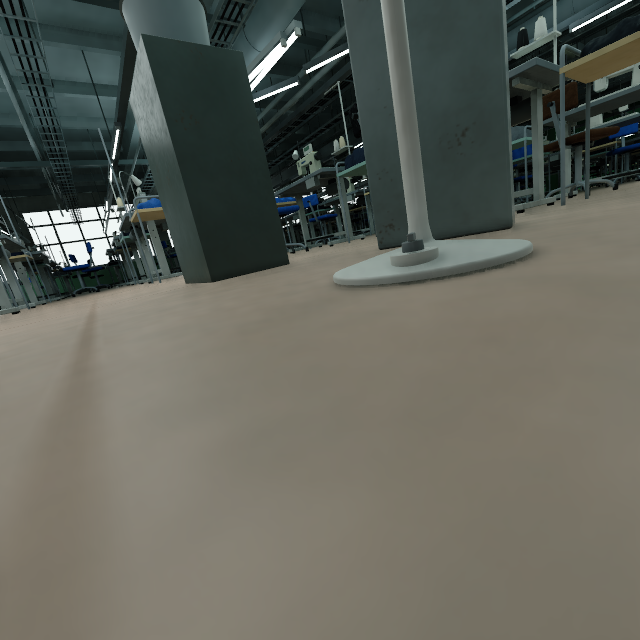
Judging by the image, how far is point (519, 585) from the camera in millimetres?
66

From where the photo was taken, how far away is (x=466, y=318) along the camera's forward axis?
0.773ft

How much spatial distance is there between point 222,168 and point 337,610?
59.06 inches

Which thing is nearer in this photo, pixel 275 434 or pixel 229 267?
pixel 275 434

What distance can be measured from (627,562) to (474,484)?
3.3 centimetres

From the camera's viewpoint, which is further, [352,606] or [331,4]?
[331,4]

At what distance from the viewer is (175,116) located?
1201 mm

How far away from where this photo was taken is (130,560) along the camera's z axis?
90 mm

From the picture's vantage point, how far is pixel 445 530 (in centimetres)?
8.0

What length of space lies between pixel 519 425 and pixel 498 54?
3.666 ft

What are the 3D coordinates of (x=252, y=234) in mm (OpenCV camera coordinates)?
(-311, -393, 1423)

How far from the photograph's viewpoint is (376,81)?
1011 millimetres

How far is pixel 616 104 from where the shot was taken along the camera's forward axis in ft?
9.335

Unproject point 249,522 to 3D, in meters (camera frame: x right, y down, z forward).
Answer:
(-0.022, 0.062, 0.095)

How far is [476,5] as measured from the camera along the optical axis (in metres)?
0.825

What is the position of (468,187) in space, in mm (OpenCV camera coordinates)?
(462, -413, 963)

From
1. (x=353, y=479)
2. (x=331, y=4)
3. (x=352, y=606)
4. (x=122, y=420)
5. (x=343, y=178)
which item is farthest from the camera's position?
(x=331, y=4)

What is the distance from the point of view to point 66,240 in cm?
1229.8

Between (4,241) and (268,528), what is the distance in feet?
15.202

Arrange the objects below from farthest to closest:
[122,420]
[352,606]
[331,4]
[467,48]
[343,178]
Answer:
1. [331,4]
2. [343,178]
3. [467,48]
4. [122,420]
5. [352,606]

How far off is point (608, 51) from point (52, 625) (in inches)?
94.60

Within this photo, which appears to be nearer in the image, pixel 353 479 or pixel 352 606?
pixel 352 606

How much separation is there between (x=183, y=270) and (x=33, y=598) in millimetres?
1765
